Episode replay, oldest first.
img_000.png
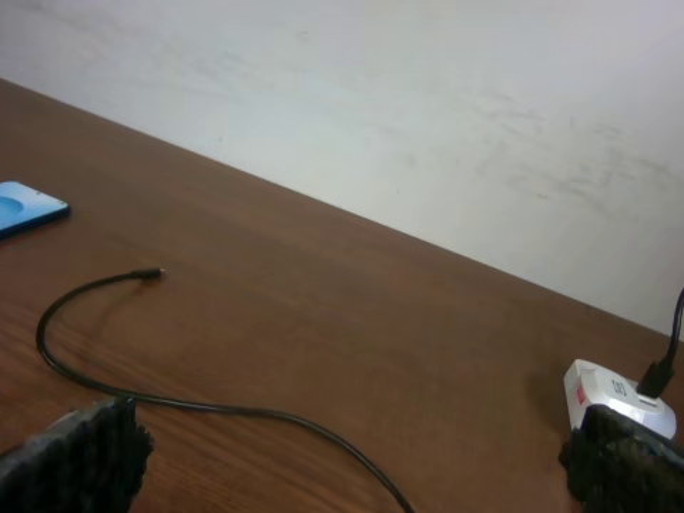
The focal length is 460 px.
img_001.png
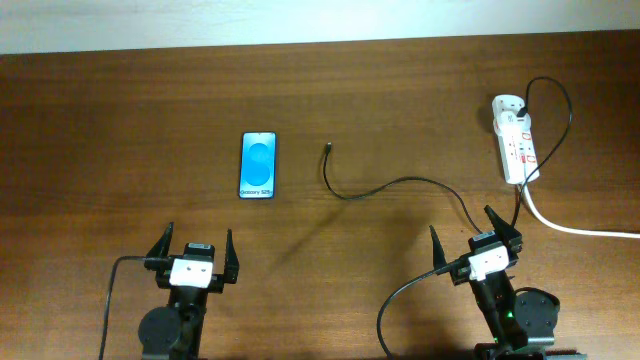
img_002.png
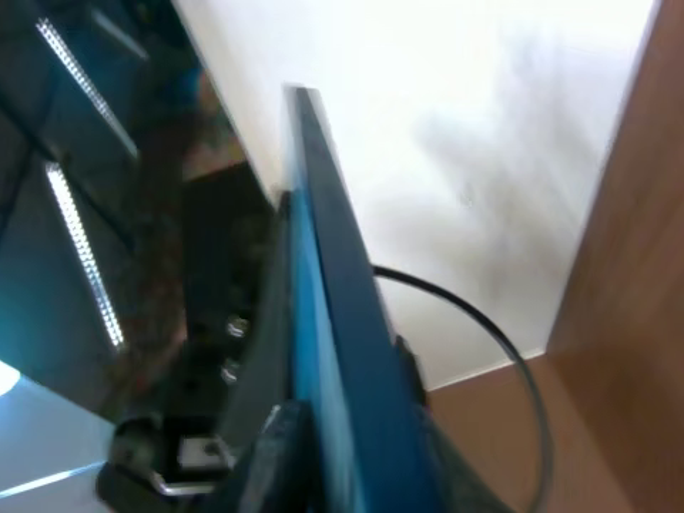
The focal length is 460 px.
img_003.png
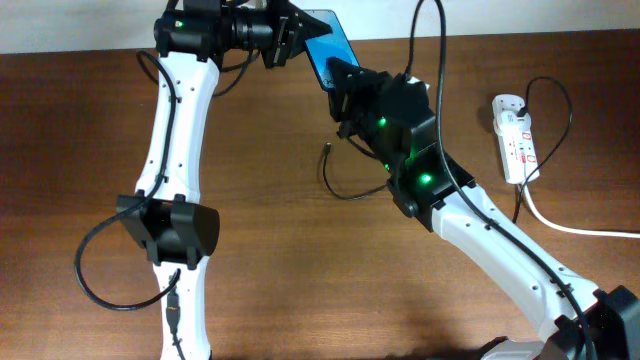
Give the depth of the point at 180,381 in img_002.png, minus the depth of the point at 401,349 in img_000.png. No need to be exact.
-22 cm.

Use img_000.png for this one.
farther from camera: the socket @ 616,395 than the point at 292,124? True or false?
False.

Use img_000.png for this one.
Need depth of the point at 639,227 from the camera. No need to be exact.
55 cm.

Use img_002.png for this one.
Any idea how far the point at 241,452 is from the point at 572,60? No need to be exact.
44 cm.

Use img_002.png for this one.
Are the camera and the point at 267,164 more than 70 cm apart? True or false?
False.

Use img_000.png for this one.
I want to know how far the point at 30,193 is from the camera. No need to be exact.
46 cm.

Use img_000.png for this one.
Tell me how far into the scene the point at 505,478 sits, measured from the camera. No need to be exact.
32 cm.

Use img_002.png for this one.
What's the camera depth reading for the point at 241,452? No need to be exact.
15 cm.

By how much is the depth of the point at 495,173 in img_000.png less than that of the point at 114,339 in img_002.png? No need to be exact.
140 cm.

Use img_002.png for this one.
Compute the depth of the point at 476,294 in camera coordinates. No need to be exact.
70 cm.

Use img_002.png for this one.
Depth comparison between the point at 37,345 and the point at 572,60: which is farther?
The point at 37,345.

